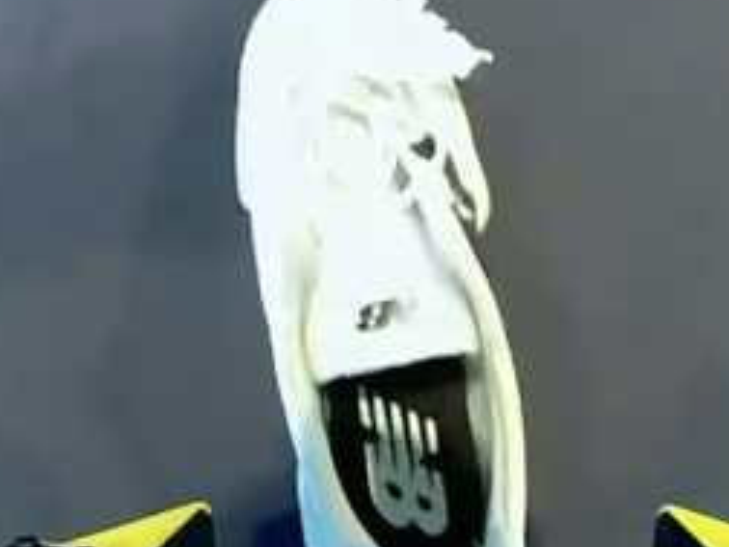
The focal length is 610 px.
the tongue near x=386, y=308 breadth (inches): 1.8
